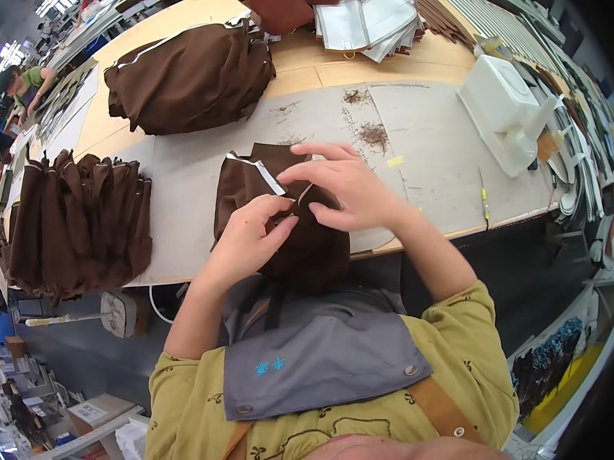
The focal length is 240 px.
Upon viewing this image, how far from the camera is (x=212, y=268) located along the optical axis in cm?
26.0

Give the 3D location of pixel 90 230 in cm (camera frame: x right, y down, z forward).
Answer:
(-34.0, 0.4, 26.0)

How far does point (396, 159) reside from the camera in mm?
426

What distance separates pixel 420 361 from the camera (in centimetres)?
21.0

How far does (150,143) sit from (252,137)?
0.280m

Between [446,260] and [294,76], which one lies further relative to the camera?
[294,76]

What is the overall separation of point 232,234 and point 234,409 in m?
0.196

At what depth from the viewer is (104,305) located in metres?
0.922

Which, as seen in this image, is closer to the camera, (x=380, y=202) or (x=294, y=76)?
(x=380, y=202)

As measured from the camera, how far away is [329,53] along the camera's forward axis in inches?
18.36

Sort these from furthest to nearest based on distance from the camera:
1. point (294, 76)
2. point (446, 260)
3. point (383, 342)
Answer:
point (294, 76), point (446, 260), point (383, 342)

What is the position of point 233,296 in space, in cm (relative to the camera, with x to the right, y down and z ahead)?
(-17.1, 16.0, 52.4)

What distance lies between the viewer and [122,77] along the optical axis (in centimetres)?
30.4

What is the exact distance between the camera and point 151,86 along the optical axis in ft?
1.068

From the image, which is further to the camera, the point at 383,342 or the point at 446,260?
the point at 446,260

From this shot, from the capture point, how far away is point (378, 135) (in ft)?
1.441

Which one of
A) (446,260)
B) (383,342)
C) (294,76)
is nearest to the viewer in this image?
(383,342)

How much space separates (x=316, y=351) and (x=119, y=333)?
1.312m

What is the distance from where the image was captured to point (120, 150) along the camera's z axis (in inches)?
18.46

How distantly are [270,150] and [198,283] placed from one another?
0.291m

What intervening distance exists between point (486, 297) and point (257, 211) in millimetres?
350

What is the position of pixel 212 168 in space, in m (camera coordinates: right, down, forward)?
(-0.191, -0.128, 0.446)

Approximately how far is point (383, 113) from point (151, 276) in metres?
0.603
